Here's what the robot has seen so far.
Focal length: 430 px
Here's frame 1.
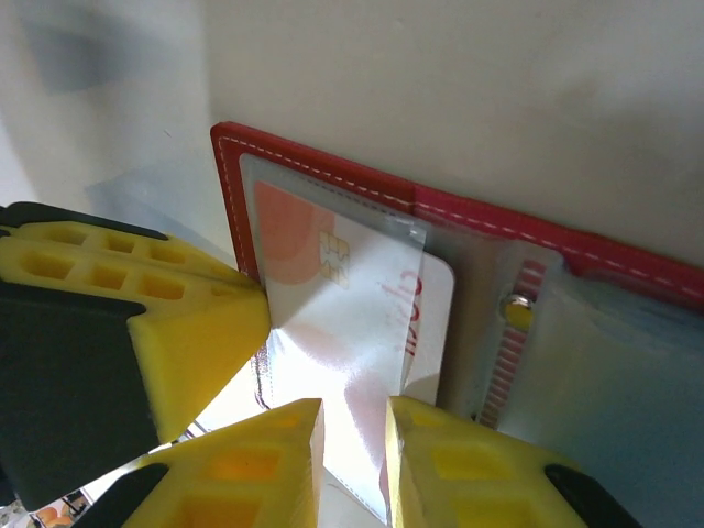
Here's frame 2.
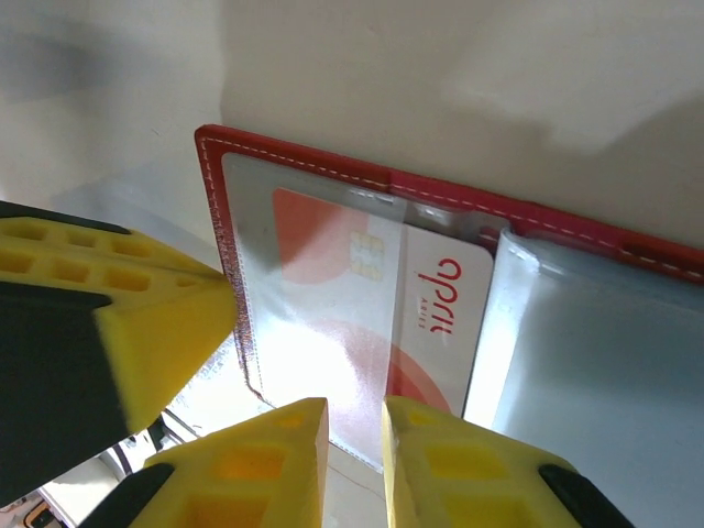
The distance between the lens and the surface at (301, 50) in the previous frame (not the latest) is 8cm.
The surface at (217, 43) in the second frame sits 10cm from the camera.
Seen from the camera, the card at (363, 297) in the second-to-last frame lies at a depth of 9cm.
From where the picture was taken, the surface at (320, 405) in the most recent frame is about 8cm away.
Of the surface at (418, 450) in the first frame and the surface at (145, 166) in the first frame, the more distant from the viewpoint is the surface at (145, 166) in the first frame.
